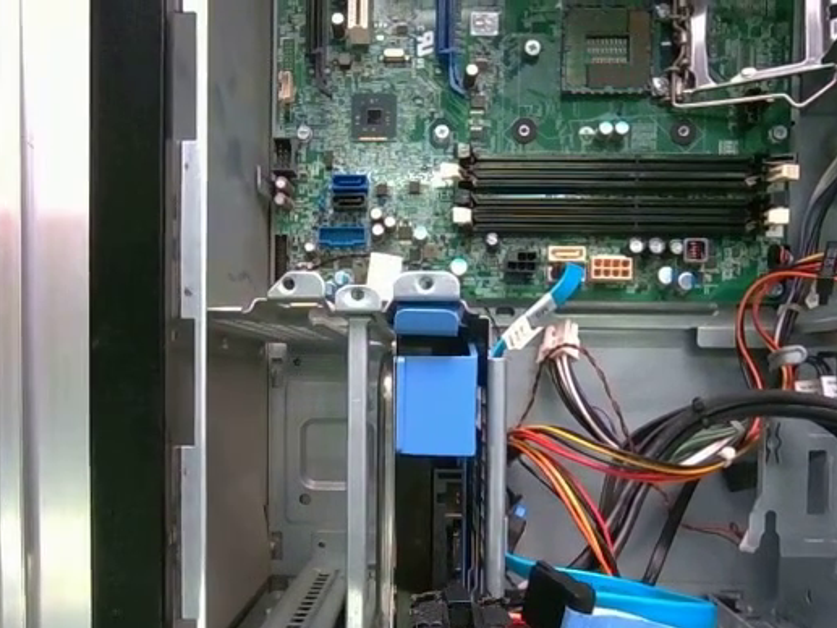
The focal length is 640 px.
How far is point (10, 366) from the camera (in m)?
0.341
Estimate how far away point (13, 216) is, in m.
0.339
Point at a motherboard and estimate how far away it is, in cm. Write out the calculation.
Pixel: (491, 141)
Opposite edges: (274, 152), (787, 152)
Size in pixels = 787 - 274 = 513 px
True size ≈ 24.7 cm
Distance = focal length · true size / size in pixels = 640 · 24.7 / 513 = 30.8 cm
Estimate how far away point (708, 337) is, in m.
0.312
